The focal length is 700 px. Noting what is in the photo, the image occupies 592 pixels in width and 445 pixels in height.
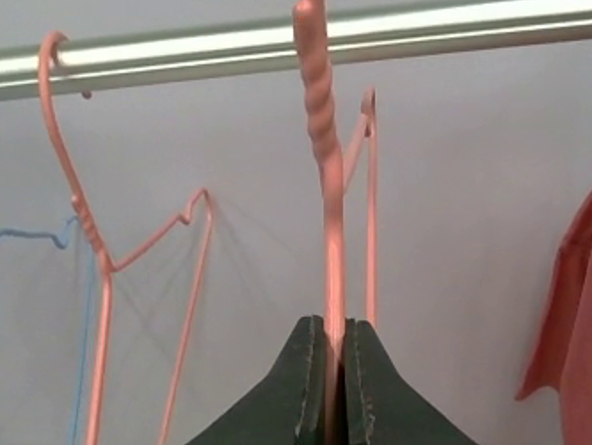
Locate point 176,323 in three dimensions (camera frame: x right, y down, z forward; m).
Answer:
(-0.098, 0.084, 0.583)

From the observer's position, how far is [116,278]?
55.9cm

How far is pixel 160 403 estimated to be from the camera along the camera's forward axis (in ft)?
2.04

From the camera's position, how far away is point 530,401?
0.65 m

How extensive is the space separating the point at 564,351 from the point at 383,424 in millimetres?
545

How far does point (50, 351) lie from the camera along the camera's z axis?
58.9cm

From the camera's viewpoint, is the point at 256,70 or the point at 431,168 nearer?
the point at 256,70

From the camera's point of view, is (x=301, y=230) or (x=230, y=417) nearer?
(x=230, y=417)

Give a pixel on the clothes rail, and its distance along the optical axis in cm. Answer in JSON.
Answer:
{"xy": [489, 8], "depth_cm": 24.9}

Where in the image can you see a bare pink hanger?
[312,82]

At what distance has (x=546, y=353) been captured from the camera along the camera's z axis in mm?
591

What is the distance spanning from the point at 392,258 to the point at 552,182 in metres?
0.14

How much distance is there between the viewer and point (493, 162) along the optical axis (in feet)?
1.75

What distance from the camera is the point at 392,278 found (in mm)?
575

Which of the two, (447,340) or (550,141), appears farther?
(447,340)

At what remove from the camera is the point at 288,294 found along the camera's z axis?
0.58 metres

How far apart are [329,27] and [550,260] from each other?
395 mm

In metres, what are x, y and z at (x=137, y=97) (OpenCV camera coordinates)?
(-0.109, -0.086, 0.494)

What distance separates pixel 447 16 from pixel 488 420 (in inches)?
19.83
